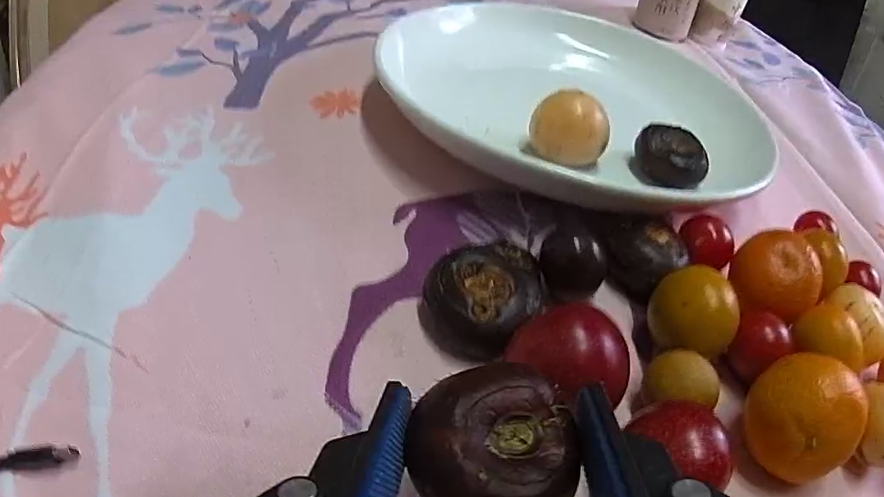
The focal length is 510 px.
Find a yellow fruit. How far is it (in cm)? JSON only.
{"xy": [694, 311], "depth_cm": 17.2}
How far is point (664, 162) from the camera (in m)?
0.248
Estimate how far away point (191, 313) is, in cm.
16.5
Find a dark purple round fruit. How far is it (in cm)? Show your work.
Pixel: (479, 292)
Opposite edges: (423, 305), (543, 299)
Span in pixels = √((543 − 423)² + (305 − 299)²) = 120 px
Real span ≈ 4.2 cm
Distance = focal length × real span / span in pixels = 510 × 4.2 / 120 = 17.9 cm
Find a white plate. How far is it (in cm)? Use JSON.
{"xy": [469, 73], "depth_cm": 32.2}
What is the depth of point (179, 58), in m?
0.307
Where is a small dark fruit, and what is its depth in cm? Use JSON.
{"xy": [492, 456], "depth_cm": 10.3}
